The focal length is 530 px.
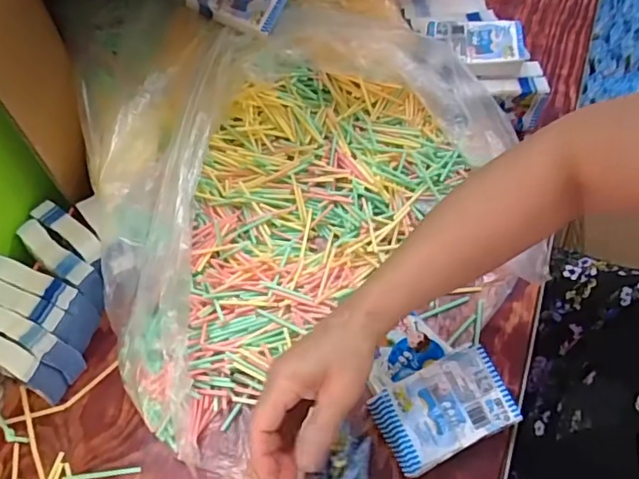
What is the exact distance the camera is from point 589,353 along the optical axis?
0.559m

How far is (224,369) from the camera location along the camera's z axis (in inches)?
20.20

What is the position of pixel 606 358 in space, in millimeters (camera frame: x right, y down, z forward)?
(287, 118, 551)

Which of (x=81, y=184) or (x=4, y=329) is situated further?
(x=81, y=184)

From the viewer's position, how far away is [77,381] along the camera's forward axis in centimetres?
53.5

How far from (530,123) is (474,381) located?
0.333 metres

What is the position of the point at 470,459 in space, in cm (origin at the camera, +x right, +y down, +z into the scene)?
(13.3, 19.4, 48.9)

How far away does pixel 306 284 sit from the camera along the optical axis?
0.547 m

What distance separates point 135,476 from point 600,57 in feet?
2.880

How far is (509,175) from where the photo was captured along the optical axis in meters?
0.405

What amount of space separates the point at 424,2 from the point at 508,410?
1.665 feet

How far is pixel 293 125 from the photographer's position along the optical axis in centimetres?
62.7

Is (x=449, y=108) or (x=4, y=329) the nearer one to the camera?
(x=4, y=329)

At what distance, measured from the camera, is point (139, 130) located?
1.748ft

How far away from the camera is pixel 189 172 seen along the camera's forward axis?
0.509m

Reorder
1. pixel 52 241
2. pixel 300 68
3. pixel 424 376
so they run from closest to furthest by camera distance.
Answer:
pixel 424 376 < pixel 52 241 < pixel 300 68

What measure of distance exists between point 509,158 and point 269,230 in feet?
0.900

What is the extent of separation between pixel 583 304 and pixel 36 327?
553 mm

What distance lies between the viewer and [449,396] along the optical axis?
477 mm

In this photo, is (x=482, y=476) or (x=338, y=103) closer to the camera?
(x=482, y=476)

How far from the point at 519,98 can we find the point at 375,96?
164mm

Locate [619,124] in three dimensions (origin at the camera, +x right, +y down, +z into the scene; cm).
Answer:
(21.1, -8.1, 37.8)

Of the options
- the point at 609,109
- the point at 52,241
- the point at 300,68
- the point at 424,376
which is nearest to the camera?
the point at 609,109
